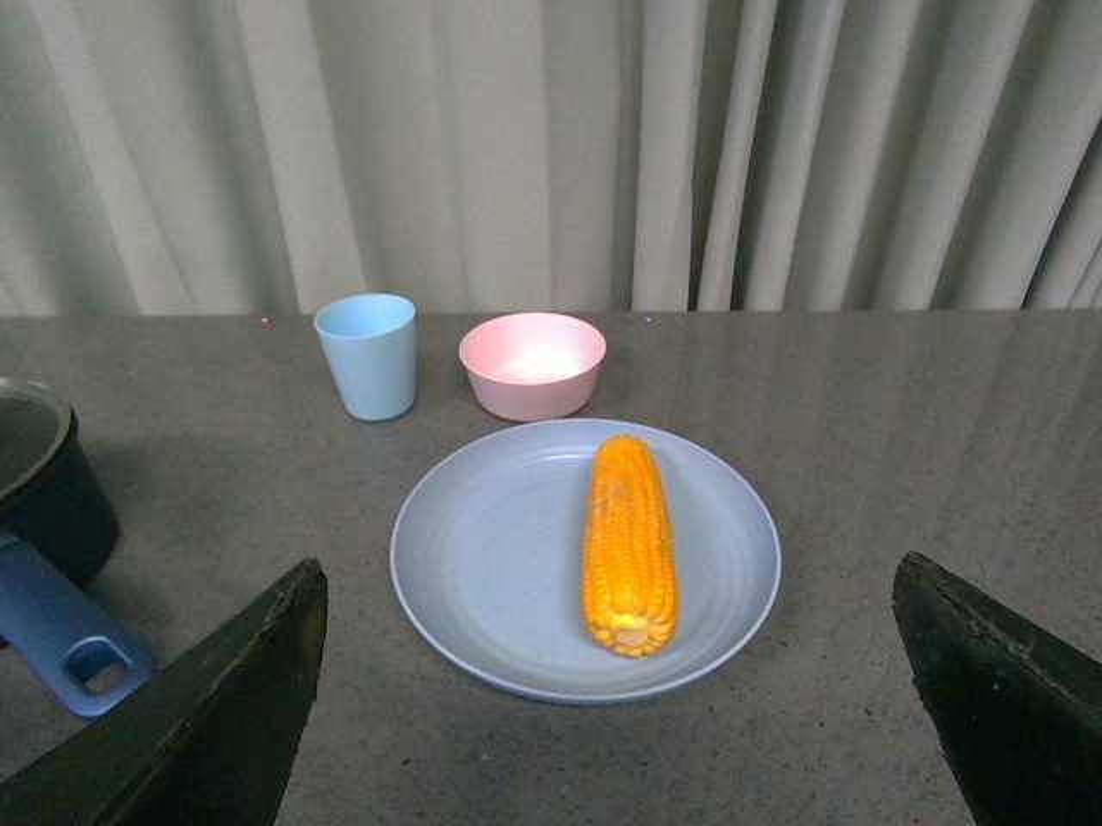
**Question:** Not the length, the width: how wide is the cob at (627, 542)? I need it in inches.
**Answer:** It measures about 2.0 inches.

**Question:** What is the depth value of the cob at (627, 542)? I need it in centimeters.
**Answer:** The cob at (627, 542) sits about 36.3 centimeters away.

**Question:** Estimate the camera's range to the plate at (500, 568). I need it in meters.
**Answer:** Around 0.406 meters.

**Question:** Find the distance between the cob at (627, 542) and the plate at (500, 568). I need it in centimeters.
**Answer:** Roughly 8.6 centimeters.

